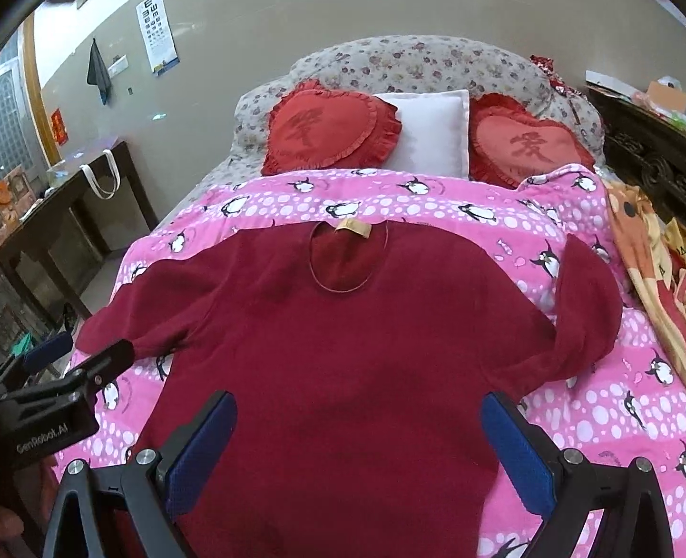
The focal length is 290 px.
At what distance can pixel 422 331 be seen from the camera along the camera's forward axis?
0.27 metres

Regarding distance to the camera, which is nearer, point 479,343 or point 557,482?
point 557,482

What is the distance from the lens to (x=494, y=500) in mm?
160

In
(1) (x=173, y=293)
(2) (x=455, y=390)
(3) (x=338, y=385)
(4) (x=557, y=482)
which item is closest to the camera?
(4) (x=557, y=482)

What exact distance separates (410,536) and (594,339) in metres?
0.26

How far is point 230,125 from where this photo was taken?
4.007 feet

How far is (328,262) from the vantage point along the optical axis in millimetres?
339

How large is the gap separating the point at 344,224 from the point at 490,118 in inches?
28.26

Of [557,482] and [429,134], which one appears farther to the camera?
[429,134]

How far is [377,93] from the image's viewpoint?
786 mm

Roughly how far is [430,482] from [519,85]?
1.06 m

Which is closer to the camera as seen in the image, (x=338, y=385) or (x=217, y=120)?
(x=338, y=385)

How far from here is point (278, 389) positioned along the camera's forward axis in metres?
0.27

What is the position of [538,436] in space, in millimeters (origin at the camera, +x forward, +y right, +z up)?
(65, 60, -47)

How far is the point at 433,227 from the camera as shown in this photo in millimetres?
321

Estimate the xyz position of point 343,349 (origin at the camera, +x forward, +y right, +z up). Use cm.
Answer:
(28.3, 0.0, -6.9)

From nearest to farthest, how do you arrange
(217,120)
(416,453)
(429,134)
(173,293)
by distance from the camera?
(416,453)
(173,293)
(429,134)
(217,120)

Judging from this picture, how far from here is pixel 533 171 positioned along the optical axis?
0.64 metres

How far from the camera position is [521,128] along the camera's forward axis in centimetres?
67.5

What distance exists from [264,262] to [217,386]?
0.16 m

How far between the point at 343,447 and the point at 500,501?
14.3 cm

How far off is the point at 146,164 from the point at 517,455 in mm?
1975

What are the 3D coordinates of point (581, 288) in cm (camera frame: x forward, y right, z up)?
(25.5, 27.3, -0.3)
